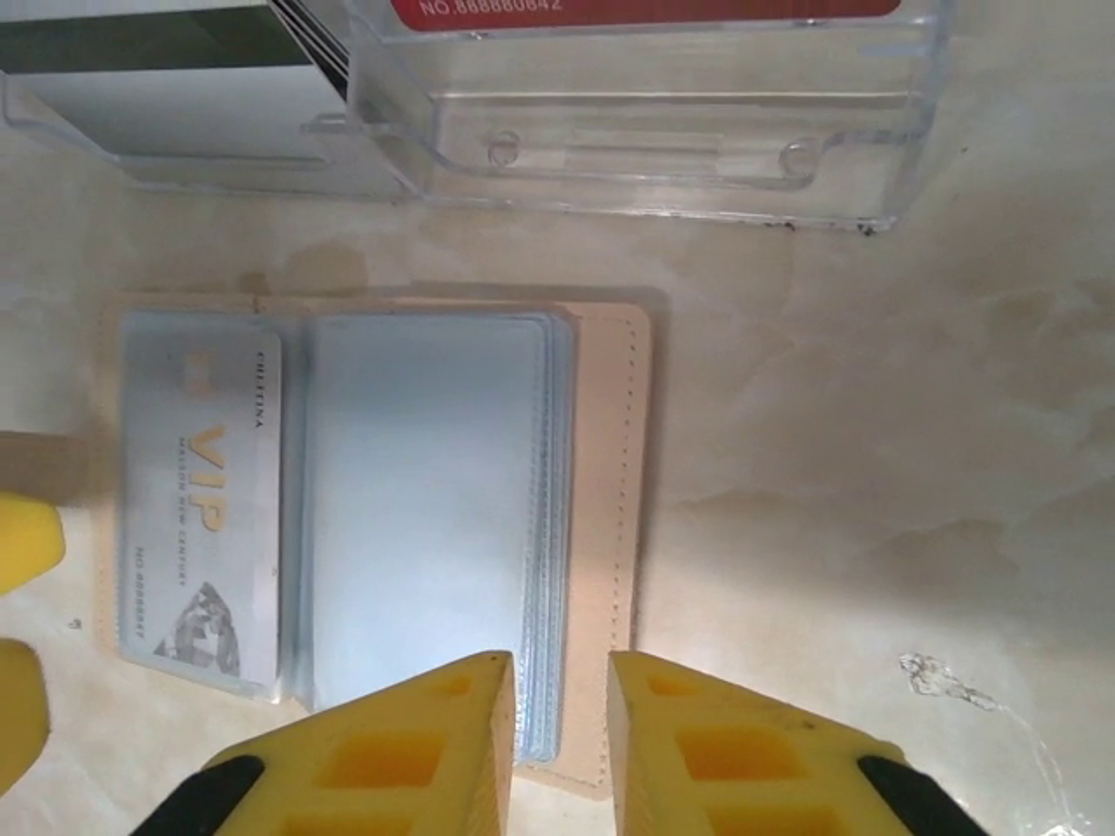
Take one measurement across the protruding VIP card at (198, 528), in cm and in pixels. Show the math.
Real size: about 9.7 cm
Edges: (197, 677), (201, 315)
Size in the image = sqrt((201 - 197)^2 + (677 - 315)^2) = 362 px
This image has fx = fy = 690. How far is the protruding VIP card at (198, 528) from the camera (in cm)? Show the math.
Depth = focal length * real size / size in the image = 690 * 9.7 / 362 = 18.5 cm
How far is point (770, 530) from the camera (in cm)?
13.4
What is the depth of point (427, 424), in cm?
15.0
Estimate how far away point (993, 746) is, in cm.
12.2
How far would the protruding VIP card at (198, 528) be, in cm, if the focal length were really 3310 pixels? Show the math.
Depth = focal length * real size / size in the image = 3310 * 9.7 / 362 = 88.7 cm
